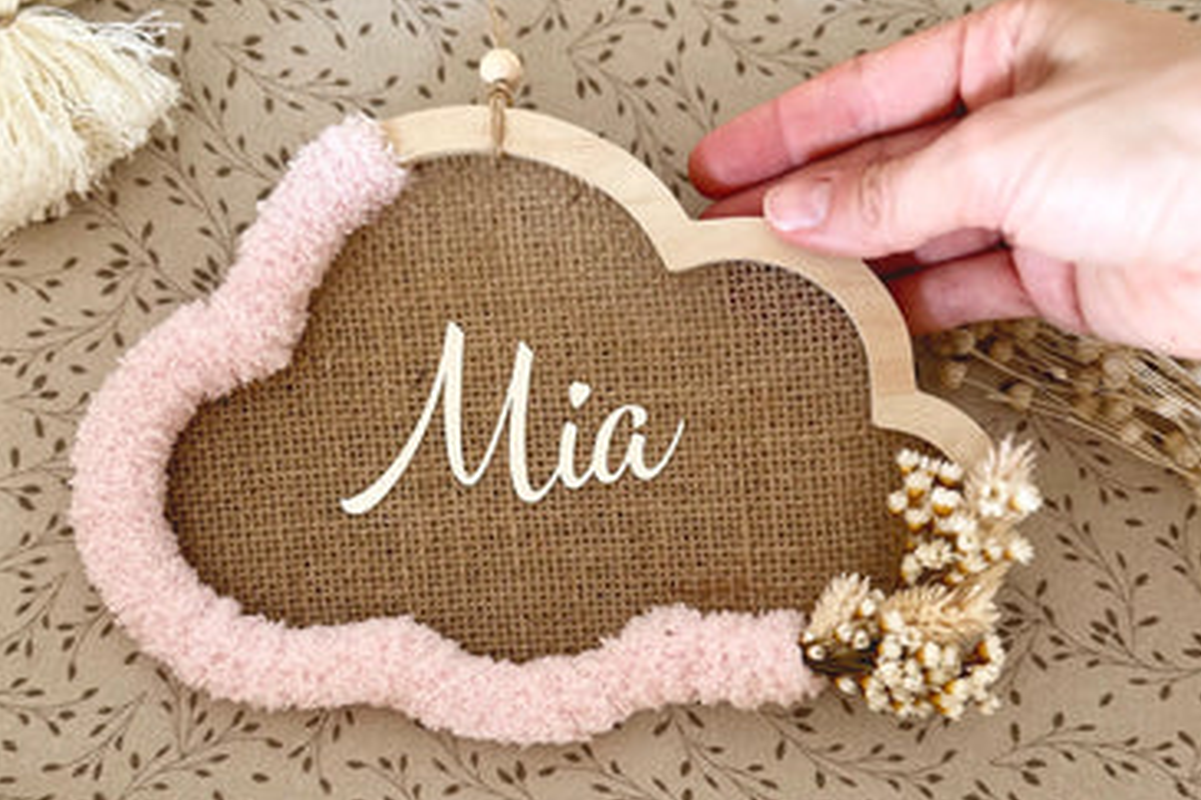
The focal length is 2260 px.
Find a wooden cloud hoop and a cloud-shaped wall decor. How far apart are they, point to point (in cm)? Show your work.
Wooden cloud hoop: pixel (403, 640), depth ≈ 59.7 cm
Cloud-shaped wall decor: pixel (501, 442), depth ≈ 60.3 cm
Offset in the image plane ≈ 5.8 cm
Depth offset = 60.3 - 59.7 = 0.6 cm
Distance = sqrt(offset in the image plane^2 + depth offset^2) = sqrt(5.8^2 + 0.6^2) = 5.8 cm
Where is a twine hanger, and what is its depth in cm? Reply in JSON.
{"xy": [498, 54], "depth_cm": 58.2}
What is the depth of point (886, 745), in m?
0.625
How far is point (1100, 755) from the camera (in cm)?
62.8
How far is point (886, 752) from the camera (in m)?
0.625
